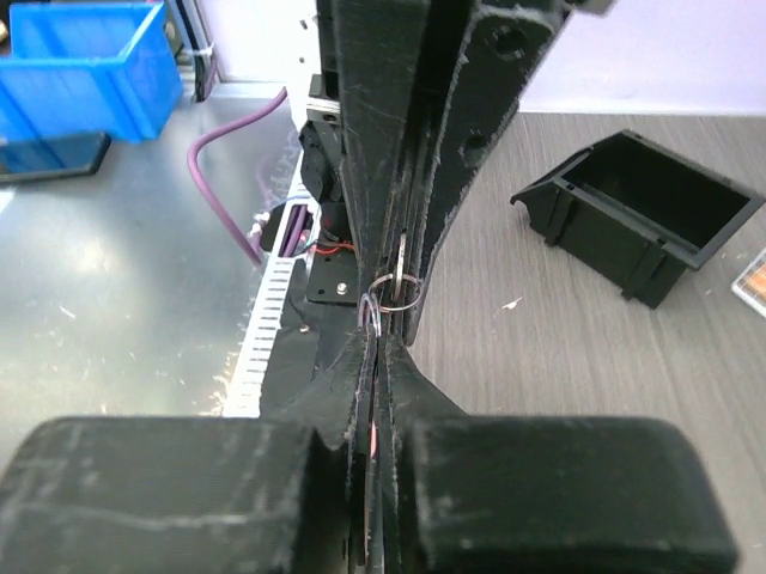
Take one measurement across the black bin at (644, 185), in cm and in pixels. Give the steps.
Real size: about 13.2 cm
Edges: (591, 266), (671, 152)
Size in the image = sqrt((671 - 591)^2 + (266 - 152)^2) = 139 px
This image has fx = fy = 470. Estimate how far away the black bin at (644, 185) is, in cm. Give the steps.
Distance = focal length * real size / size in the image = 470 * 13.2 / 139 = 44.6 cm
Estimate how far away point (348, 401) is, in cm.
8.9
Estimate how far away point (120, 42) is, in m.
0.623
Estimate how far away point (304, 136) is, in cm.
38.9
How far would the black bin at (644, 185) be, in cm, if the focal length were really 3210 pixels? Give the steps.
Distance = focal length * real size / size in the image = 3210 * 13.2 / 139 = 304.8 cm
